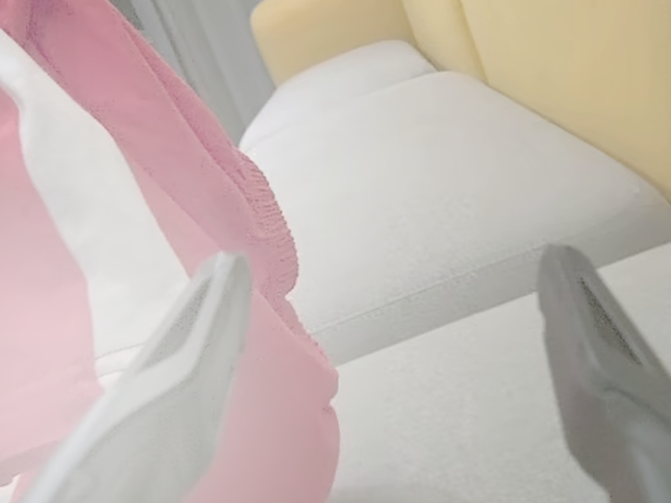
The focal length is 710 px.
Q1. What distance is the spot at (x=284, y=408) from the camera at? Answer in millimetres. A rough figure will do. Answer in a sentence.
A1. I'd say 264 millimetres.

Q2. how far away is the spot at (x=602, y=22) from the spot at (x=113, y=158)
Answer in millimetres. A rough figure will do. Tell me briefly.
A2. 636 millimetres

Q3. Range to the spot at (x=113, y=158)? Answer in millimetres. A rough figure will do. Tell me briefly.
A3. 205 millimetres from the camera.

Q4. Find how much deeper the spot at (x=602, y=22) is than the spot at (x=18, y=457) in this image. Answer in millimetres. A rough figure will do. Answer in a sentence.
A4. The spot at (x=602, y=22) sits 507 millimetres further back.

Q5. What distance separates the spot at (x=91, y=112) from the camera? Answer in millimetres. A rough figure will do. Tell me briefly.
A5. Estimated at 226 millimetres.

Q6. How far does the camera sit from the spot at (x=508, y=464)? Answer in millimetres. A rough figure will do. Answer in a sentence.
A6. I'd estimate 317 millimetres.

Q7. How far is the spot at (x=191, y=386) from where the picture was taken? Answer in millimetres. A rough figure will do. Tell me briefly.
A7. About 85 millimetres.

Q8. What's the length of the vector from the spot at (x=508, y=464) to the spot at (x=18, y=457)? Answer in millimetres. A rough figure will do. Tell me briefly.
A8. Close to 204 millimetres.

